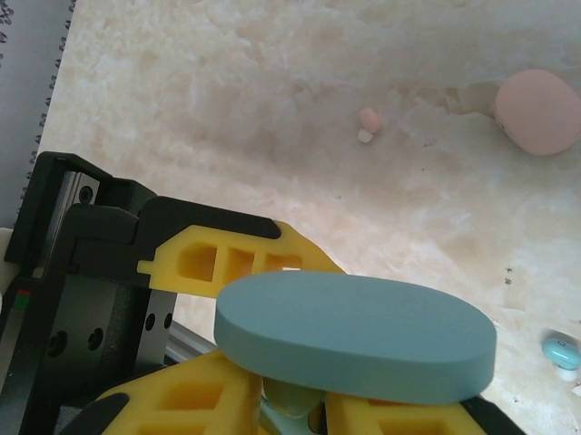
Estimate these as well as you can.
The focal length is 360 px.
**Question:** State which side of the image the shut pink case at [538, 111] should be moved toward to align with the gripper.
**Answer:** Left.

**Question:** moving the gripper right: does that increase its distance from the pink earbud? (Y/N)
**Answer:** N.

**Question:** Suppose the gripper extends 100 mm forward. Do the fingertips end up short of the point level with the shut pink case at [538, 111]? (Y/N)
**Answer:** Y.

